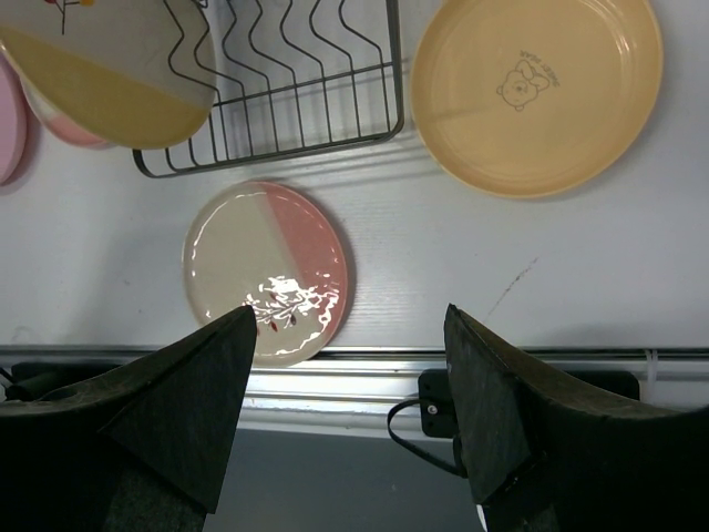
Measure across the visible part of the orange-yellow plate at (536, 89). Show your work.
Real size ≈ 19.8 cm
Edge pixels: (412, 98), (656, 98)
Apparent size = 656 - 412 = 244 px
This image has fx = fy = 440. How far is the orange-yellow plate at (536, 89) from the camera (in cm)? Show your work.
Distance from the camera = focal length × real size / apparent size = 440 × 19.8 / 244 = 35.7 cm
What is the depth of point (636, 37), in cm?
34.5
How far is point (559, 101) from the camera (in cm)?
37.8
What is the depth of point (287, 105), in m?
0.457
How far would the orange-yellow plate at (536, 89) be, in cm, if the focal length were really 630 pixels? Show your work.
Distance from the camera = focal length × real size / apparent size = 630 × 19.8 / 244 = 51.1 cm
